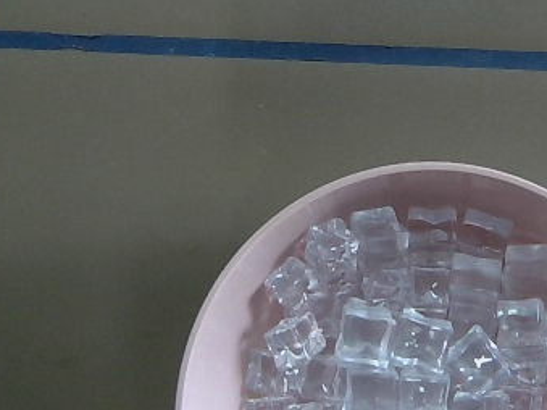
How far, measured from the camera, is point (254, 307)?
0.349 m

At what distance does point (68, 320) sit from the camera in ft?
1.385

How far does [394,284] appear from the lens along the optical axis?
340 millimetres

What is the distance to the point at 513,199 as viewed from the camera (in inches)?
11.96

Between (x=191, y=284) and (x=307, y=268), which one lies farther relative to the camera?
(x=191, y=284)

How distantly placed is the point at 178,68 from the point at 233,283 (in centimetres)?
15.0

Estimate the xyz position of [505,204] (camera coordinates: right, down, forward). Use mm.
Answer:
(100, 0, 314)

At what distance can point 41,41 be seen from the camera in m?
0.428

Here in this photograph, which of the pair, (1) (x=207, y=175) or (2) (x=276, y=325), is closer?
(2) (x=276, y=325)

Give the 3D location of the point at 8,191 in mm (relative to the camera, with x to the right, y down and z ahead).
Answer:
(-143, -8, 430)

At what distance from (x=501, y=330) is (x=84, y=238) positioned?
0.226m

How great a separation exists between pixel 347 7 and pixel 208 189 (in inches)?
4.89

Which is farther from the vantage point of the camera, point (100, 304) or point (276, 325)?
point (100, 304)

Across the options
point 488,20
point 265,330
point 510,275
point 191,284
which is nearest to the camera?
point 510,275

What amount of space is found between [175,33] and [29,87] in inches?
3.38

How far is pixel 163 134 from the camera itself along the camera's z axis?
415mm

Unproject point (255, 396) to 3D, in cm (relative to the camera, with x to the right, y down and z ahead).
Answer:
(-0.7, 8.8, 35.5)

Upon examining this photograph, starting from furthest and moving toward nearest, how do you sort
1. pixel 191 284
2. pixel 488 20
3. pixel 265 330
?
pixel 191 284 > pixel 488 20 > pixel 265 330

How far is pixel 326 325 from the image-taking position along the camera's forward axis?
0.343 meters

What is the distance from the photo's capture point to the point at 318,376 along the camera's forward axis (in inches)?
13.59

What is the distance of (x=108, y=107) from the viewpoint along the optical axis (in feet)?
1.380

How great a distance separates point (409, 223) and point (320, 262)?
0.044 metres

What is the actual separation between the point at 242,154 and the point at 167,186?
0.146 ft
